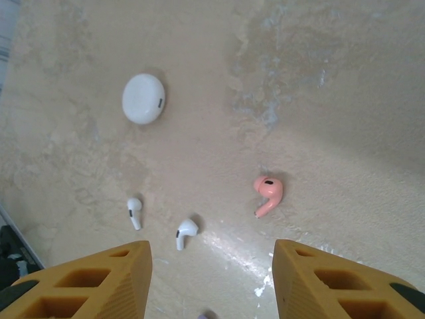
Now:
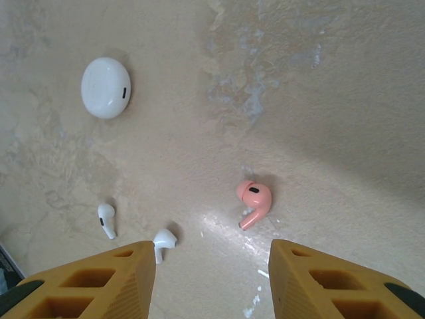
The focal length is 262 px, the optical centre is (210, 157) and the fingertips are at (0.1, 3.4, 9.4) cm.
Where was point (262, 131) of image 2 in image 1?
[276, 136]
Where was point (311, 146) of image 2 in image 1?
[316, 148]
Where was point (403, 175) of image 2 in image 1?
[388, 171]
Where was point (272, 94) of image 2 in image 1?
[285, 107]
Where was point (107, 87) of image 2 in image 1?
[146, 98]
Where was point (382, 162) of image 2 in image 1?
[372, 161]
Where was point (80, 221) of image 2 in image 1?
[106, 215]
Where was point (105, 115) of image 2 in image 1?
[142, 121]
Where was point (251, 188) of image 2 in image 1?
[266, 181]
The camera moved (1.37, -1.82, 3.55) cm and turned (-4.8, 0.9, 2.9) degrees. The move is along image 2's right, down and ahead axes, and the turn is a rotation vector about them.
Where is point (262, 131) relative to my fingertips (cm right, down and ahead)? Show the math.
In image 1: (276, 136)
Lens distortion: small
Corrected for the turn = (276, 136) rotated by (4.8, -0.9, -2.9) degrees = (271, 111)
Shift in y = 111 − 131 = -20 px
Pixels from centre = 111 − 157 = -46 px
Depth = (focal length × move down − pixels from centre × move ahead) ÷ shift = (262 × (-1.82) − (-46) × 3.55) ÷ (-20) = (-476.84 − (-163.3)) ÷ (-20) = -313.54 ÷ (-20) = 15.7 cm
Right of the camera = (x − centre x) × depth ÷ focal length = (262 − 210) × 15.7 ÷ 262 = 3.1 cm
Down from the camera = (y − centre y) × depth ÷ focal length = (131 − 157) × 15.7 ÷ 262 = -1.6 cm
Offset = (right, down, depth) − fingertips = (3.1, -1.6, 15.7) − (0.1, 3.4, 9.4) = (3.0, -5.0, 6.3) cm
Would the fingertips close on that exact spot? no
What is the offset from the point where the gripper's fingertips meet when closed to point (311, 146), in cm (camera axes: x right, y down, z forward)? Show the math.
In image 1: (316, 148)
Lens distortion: small
Corrected for the turn = (316, 148) rotated by (4.8, -0.9, -2.9) degrees = (311, 121)
Shift in y = 121 − 146 = -25 px
Pixels from centre = 121 − 157 = -36 px
Depth = (focal length × move down − pixels from centre × move ahead) ÷ shift = (262 × (-1.82) − (-36) × 3.55) ÷ (-25) = (-476.84 − (-127.8)) ÷ (-25) = -349.04 ÷ (-25) = 14.0 cm
Right of the camera = (x − centre x) × depth ÷ focal length = (311 − 210) × 14.0 ÷ 262 = 5.4 cm
Down from the camera = (y − centre y) × depth ÷ focal length = (146 − 157) × 14.0 ÷ 262 = -0.6 cm
Offset = (right, down, depth) − fingertips = (5.4, -0.6, 14.0) − (0.1, 3.4, 9.4) = (5.3, -4.0, 4.6) cm
Would the fingertips close on that exact spot? no
